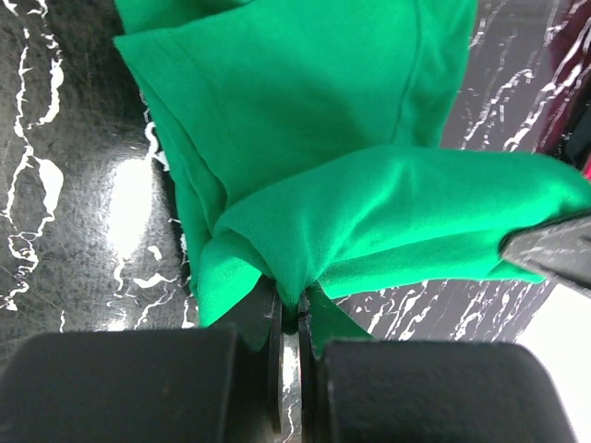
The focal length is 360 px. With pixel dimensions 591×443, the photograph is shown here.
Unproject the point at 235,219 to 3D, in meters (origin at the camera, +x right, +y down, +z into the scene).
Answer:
(-0.022, -0.002, 0.127)

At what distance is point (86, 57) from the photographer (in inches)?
5.81

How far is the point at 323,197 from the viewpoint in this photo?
0.133 metres

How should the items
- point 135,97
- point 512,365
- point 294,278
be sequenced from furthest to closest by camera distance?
point 135,97 > point 294,278 > point 512,365

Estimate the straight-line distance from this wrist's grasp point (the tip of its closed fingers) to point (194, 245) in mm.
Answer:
75

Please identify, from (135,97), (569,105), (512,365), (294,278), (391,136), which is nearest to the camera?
(512,365)

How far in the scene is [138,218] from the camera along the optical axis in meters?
0.193

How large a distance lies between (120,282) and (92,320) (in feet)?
0.096

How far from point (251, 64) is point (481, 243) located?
0.484 feet

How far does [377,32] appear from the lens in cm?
20.0

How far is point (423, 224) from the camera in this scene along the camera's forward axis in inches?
5.96

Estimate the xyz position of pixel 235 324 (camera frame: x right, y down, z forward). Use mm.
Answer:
(-14, 23, 82)

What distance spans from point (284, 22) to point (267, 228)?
0.113 m

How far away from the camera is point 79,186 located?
0.561 feet

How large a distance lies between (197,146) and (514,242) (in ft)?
0.545

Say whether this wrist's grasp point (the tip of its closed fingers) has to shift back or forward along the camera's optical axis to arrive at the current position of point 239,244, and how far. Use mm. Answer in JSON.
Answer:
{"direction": "back", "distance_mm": 23}

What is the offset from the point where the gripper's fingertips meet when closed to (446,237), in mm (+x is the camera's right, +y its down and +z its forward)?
(74, -13, 24)

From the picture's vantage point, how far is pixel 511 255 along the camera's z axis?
183 mm

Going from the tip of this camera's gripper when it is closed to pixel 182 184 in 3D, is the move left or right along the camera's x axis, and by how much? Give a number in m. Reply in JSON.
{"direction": "left", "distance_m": 0.057}

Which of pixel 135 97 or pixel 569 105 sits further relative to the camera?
pixel 569 105

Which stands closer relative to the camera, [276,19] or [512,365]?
[512,365]

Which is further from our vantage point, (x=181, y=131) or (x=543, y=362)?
(x=181, y=131)

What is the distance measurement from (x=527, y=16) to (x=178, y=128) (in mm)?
269

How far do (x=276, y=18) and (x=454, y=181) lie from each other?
11.3 cm

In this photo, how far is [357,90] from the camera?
0.210m

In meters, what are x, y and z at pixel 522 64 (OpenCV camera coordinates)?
(0.183, -0.131, 0.289)

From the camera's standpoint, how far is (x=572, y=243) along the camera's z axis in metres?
0.176
